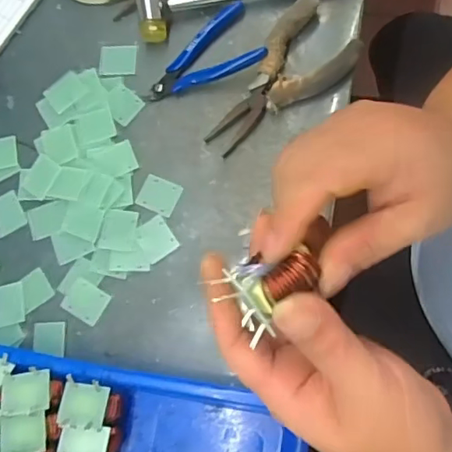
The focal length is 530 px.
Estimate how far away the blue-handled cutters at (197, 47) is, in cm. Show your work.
Edges: (152, 101), (263, 46)
True size ≈ 11.3 cm
Size in the image = √((263 − 152)² + (101 − 46)²) = 124 px
Depth = focal length × true size / size in the image = 530 × 11.3 / 124 = 48.3 cm
